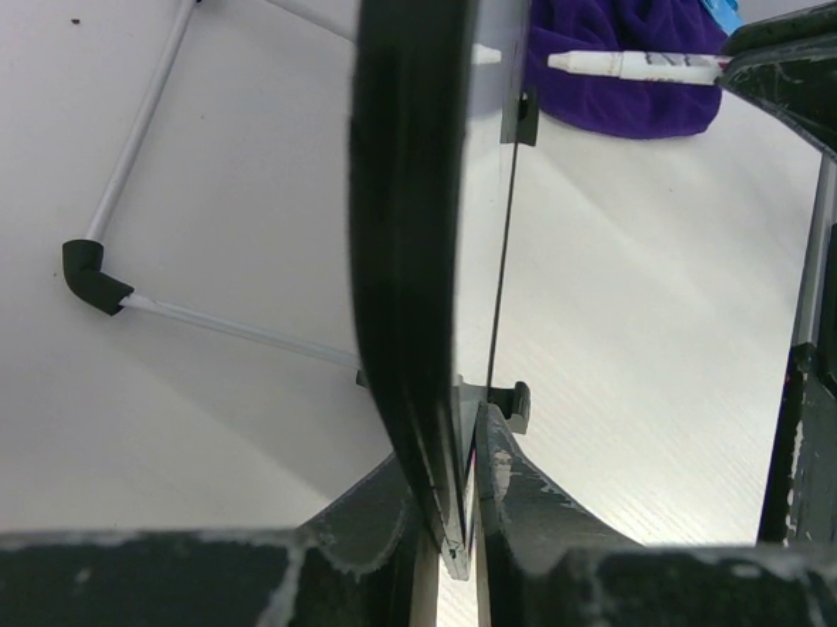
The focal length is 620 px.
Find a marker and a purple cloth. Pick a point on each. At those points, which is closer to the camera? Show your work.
Marker: pixel (668, 67), depth ≈ 23.8 cm
Purple cloth: pixel (636, 109), depth ≈ 40.3 cm
Depths: 23.8 < 40.3
Answer: marker
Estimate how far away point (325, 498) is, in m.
0.213
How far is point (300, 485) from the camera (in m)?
0.210
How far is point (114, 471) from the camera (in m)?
0.180
